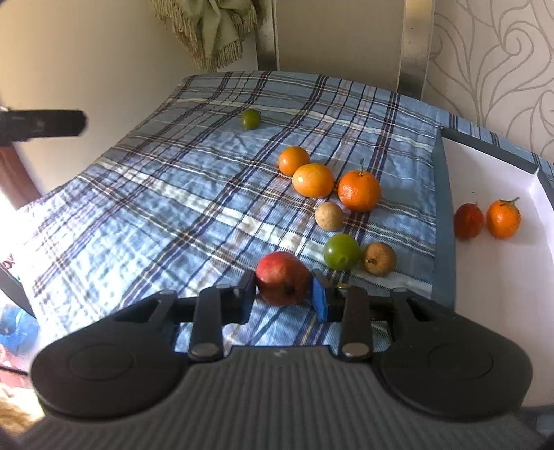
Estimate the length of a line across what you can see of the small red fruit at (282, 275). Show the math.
Real size ~ 3.0 cm
Opposite edges: (280, 251), (286, 305)
Size in pixels = sqrt((286 - 280)**2 + (305 - 251)**2) = 54 px
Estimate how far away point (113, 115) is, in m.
0.429
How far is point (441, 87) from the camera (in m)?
0.427
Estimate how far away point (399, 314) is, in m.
0.070
